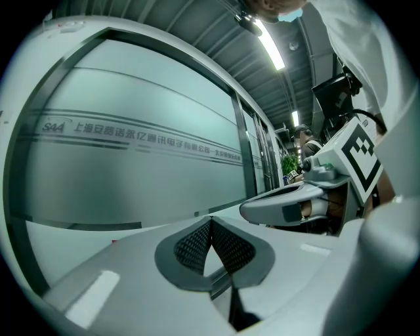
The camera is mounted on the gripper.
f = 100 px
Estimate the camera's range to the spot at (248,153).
27.2 inches.
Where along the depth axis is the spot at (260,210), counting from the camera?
4.0 inches.
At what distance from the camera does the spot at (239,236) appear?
2.5 inches.
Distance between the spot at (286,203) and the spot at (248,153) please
25.8 inches.
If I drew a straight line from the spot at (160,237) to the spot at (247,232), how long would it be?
2.6 inches.
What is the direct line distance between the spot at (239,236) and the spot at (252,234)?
0.4 inches.
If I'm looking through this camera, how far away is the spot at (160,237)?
2.4 inches.
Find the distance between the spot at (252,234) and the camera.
2.5 inches.
